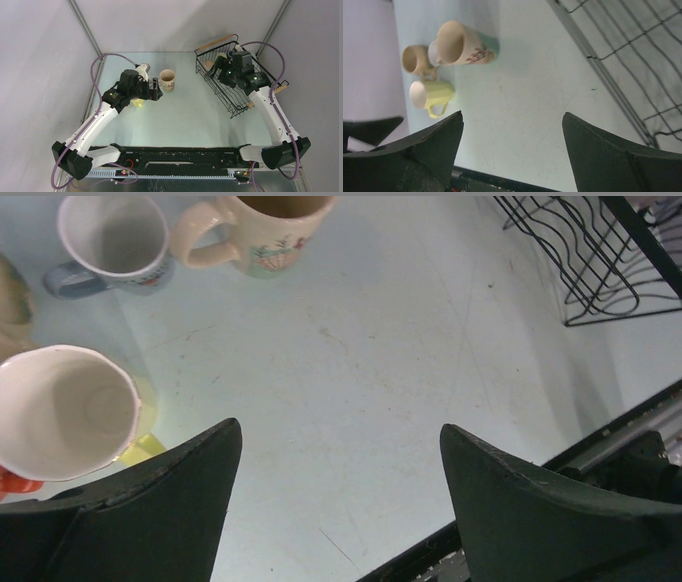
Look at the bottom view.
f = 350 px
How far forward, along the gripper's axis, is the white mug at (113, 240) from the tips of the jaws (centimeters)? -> 18.6cm forward.
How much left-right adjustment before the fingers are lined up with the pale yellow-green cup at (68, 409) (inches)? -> Something like 8.8in to the left.
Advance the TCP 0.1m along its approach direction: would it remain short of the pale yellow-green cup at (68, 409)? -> no
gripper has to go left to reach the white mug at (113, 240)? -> yes
